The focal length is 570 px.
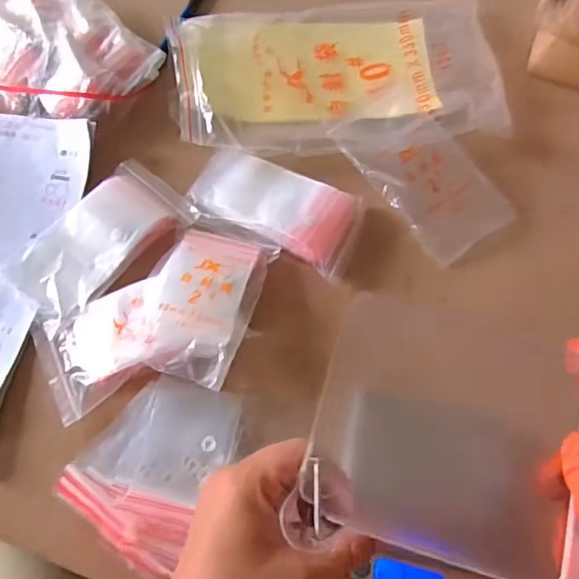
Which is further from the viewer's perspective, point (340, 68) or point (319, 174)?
point (340, 68)

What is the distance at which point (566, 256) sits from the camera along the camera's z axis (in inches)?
18.99

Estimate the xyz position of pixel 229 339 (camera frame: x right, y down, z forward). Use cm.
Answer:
(-4.3, 3.6, 40.6)

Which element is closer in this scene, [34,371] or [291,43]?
[34,371]

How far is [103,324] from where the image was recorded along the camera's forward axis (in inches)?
16.66

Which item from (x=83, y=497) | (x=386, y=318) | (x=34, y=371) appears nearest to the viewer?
(x=83, y=497)

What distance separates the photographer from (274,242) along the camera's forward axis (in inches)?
18.25

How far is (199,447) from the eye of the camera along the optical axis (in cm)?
40.3

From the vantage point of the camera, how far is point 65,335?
42.1cm

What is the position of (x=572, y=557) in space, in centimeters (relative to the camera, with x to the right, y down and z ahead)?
(12.9, 12.3, 27.6)

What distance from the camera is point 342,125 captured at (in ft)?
1.61

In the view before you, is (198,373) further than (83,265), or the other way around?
(83,265)

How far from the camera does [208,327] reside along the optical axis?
0.40 metres

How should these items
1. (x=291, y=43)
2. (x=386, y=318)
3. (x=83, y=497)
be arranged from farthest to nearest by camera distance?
(x=291, y=43)
(x=386, y=318)
(x=83, y=497)

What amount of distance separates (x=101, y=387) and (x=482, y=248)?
324mm

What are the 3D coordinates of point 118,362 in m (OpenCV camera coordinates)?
(-0.125, 0.053, 0.410)

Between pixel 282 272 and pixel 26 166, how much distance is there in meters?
0.25

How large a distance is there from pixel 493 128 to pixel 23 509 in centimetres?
49.2

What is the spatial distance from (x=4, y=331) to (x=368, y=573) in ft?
1.02

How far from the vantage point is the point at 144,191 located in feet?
1.53

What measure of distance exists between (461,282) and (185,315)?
0.23 m

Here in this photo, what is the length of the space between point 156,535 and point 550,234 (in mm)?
385

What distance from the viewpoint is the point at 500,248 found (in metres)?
0.49
